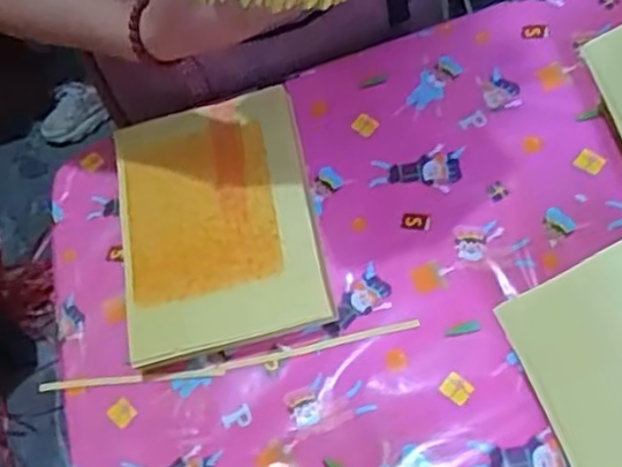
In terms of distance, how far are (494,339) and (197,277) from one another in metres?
0.24

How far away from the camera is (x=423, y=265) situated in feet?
2.04

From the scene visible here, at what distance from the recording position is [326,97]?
0.72m

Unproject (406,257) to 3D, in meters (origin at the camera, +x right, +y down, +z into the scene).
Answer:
(0.075, 0.019, 0.628)

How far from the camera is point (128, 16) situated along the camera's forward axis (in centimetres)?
58.7

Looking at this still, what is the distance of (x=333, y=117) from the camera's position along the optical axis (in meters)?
0.70

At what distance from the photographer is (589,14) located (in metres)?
0.69

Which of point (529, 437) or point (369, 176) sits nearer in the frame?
point (529, 437)

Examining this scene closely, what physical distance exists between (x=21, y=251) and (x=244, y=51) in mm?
1029

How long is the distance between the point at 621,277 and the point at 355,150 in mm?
270

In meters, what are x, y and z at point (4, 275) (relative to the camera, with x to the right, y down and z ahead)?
(-0.611, 0.083, 1.603)

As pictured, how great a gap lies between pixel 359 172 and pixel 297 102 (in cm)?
9.6

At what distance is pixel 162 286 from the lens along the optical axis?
0.65 m

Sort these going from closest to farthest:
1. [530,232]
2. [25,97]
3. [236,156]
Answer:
[530,232], [236,156], [25,97]

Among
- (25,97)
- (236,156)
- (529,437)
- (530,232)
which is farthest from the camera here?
(25,97)

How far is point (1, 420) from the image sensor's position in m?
1.47

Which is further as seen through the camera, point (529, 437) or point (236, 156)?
point (236, 156)

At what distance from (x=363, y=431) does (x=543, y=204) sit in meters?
0.23

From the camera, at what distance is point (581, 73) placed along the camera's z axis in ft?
2.20

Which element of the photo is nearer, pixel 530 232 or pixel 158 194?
pixel 530 232

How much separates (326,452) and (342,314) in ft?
0.35

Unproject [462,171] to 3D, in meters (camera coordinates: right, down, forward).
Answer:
(0.125, -0.051, 0.654)

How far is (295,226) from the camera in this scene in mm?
639
